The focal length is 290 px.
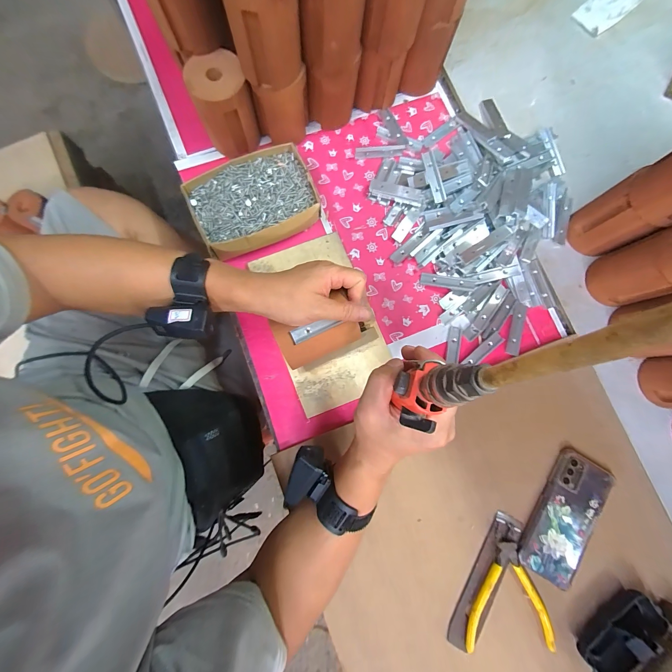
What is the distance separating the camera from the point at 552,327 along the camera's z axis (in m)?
0.437

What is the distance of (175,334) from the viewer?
30.7 centimetres

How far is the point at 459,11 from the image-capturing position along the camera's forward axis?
385 mm

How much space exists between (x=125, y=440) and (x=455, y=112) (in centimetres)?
66.8

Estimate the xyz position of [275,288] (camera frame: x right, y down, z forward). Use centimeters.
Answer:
(-6.6, -5.2, 31.5)

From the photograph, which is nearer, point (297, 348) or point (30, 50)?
point (297, 348)

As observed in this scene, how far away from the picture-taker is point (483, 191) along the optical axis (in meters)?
0.426

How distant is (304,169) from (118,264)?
0.891 feet

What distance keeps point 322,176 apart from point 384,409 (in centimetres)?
38.9

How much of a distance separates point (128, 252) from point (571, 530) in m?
0.633

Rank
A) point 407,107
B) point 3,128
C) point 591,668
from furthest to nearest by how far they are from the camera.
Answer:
point 3,128 → point 407,107 → point 591,668

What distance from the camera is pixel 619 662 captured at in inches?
13.59

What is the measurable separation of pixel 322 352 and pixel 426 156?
343 millimetres

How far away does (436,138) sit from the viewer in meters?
0.477

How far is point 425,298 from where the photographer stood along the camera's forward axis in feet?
1.456

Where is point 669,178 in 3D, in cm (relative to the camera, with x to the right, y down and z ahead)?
(36.2, -17.1, 31.4)

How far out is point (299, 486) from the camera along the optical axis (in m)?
0.323

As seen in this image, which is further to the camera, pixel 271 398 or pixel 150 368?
pixel 150 368

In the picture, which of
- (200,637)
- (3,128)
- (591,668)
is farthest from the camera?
(3,128)

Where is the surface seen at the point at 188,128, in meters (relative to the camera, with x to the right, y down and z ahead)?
(-0.372, -0.526, 0.730)

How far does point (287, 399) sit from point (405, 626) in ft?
1.052

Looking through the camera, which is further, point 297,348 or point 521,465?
point 521,465

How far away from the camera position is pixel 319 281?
32.2cm
